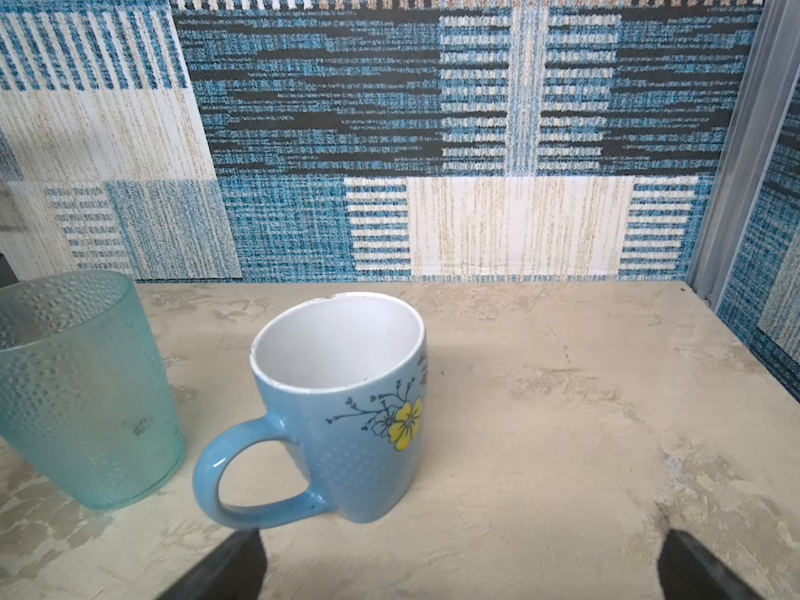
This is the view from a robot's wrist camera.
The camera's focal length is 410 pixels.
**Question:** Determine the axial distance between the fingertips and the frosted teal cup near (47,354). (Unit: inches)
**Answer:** 3.8 in

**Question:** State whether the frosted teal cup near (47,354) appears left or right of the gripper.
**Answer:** left

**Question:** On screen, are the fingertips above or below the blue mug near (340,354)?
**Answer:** below

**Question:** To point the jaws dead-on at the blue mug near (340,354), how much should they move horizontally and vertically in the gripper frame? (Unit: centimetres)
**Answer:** 7.5 cm left and 3.7 cm down

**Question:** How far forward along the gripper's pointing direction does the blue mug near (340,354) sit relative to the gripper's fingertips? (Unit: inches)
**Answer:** 6.0 in

